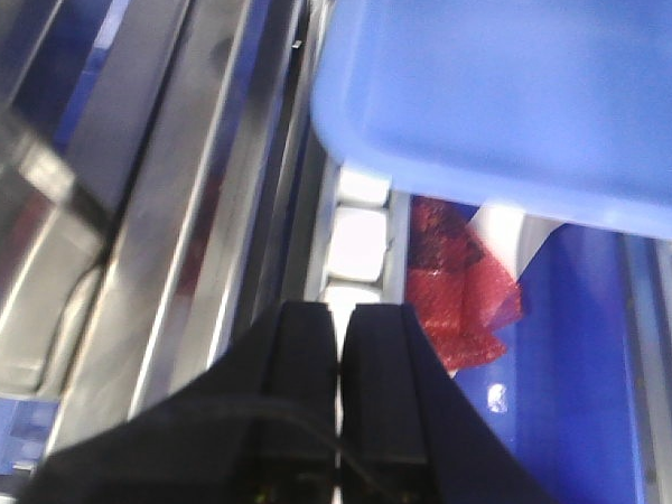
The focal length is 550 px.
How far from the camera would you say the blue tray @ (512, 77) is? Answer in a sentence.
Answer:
The camera is separated from the blue tray @ (512, 77) by 27.3 cm.
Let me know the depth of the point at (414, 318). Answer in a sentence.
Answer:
The point at (414, 318) appears at a camera distance of 10.9 cm.
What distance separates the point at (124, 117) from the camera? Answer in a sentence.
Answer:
Judging by eye, the point at (124, 117) is 26.1 cm from the camera.
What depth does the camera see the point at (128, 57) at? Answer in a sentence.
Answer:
Seen from the camera, the point at (128, 57) lies at a depth of 27.4 cm.
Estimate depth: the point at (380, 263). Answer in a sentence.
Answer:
The depth of the point at (380, 263) is 26.0 cm.
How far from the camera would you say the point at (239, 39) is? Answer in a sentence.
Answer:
The camera sees the point at (239, 39) at a depth of 29.0 cm.
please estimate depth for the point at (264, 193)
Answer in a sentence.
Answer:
The image puts the point at (264, 193) at a depth of 27.5 cm.
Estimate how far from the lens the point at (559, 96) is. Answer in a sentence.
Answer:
The image puts the point at (559, 96) at a depth of 27.2 cm.
